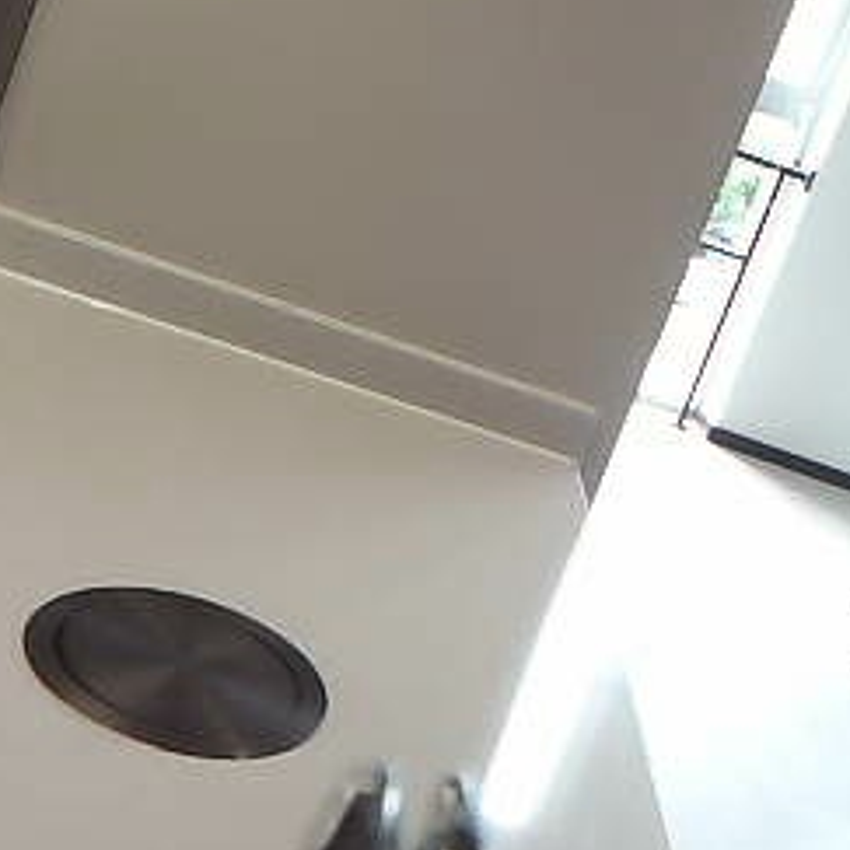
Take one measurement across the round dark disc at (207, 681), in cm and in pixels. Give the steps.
Real size ~ 16.5 cm
Opposite edges: (28, 622), (320, 719)
Size in pixels = sqrt((320 - 28)**2 + (719 - 622)**2) = 308 px
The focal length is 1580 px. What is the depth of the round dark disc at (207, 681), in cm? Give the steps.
Distance = focal length * real size / size in pixels = 1580 * 16.5 / 308 = 84.6 cm
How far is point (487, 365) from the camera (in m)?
1.429
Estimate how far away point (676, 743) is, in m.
2.696
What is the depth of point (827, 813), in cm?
264.8
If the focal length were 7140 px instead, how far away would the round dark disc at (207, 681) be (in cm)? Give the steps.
Distance = focal length * real size / size in pixels = 7140 * 16.5 / 308 = 382.5 cm
